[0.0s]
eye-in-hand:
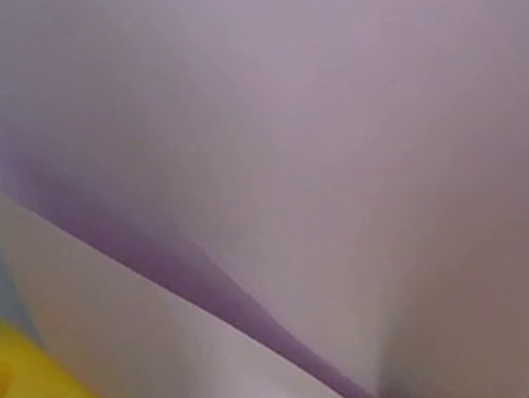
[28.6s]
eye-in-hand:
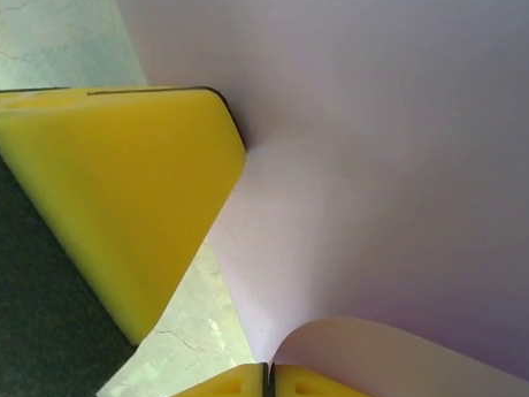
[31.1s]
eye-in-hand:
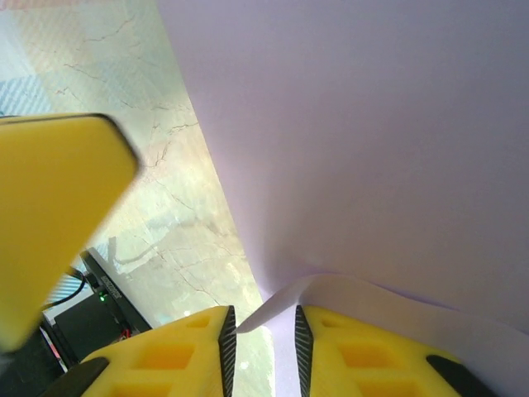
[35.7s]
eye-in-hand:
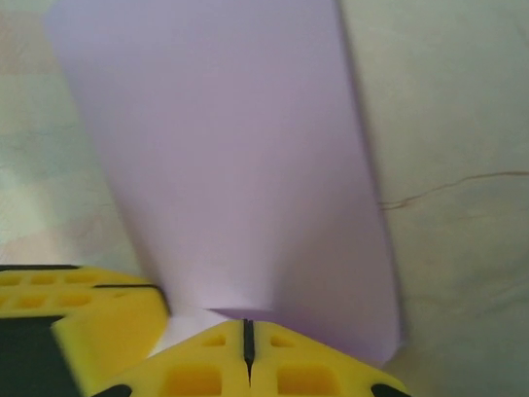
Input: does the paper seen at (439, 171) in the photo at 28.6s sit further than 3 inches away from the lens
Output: No.
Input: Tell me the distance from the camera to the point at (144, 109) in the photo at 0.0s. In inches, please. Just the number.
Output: 4.3
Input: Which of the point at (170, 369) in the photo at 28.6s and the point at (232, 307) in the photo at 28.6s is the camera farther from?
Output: point at (170, 369) in the photo at 28.6s
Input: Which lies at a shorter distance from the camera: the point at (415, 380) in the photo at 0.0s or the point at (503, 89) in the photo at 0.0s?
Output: point at (503, 89) in the photo at 0.0s
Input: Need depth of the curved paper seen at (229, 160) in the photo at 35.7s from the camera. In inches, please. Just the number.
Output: 3.7
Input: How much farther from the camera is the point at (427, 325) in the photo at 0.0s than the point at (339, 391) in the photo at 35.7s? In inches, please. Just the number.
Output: 1.1
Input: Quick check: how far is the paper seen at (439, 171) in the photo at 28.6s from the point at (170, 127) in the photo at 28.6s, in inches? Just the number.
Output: 1.5
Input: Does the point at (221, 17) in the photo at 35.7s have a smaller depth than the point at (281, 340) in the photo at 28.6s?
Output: Yes.
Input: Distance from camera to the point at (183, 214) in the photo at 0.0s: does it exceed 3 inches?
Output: Yes.
